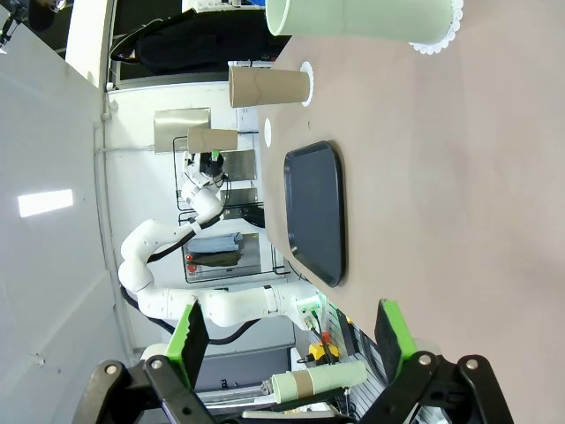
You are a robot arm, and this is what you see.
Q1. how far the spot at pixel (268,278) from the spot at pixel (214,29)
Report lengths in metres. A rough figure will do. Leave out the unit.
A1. 3.42

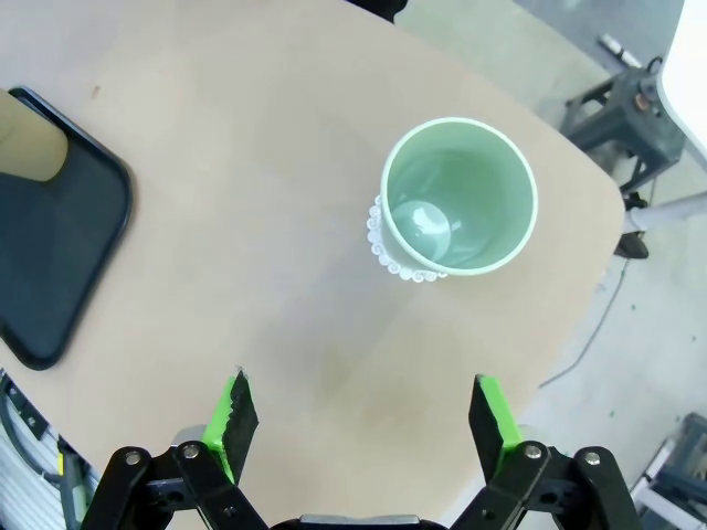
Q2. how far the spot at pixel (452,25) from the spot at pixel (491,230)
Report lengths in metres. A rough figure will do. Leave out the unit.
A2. 1.40

